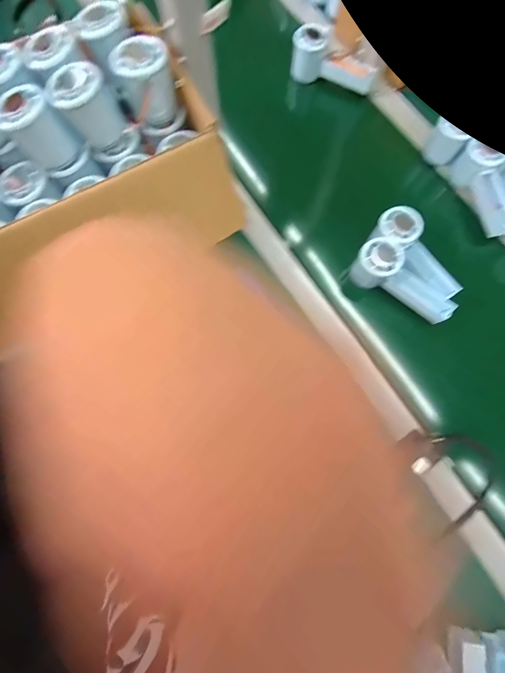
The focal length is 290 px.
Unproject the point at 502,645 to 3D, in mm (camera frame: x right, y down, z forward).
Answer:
(284, 350, 329)

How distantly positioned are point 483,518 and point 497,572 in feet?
0.219

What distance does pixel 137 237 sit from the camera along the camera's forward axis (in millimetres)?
349

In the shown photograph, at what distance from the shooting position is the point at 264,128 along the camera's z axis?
722 millimetres

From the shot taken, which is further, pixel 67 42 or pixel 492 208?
pixel 492 208

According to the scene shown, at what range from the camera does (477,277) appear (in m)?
0.557

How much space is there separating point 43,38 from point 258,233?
1.051ft

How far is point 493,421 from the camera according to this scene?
790 millimetres

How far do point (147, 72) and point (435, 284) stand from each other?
1.479 feet

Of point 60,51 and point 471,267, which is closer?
point 60,51

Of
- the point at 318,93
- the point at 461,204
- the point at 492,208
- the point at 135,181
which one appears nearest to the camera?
the point at 135,181

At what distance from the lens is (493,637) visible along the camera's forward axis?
339 mm

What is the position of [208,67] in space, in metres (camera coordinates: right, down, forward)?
(-0.053, -0.325, 0.350)

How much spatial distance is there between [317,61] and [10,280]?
63.2 cm

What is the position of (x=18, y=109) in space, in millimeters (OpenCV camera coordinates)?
(-233, -226, 290)

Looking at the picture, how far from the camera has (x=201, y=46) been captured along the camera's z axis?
32.8cm

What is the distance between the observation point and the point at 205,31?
0.317 m

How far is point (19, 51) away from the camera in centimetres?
31.2

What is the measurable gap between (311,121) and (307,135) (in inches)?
1.40

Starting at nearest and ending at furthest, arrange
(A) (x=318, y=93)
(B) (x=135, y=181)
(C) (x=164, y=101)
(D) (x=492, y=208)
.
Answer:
(B) (x=135, y=181), (C) (x=164, y=101), (D) (x=492, y=208), (A) (x=318, y=93)

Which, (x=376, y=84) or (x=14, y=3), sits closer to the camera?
(x=376, y=84)

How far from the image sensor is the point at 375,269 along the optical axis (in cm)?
40.1

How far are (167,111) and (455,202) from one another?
1.606 feet
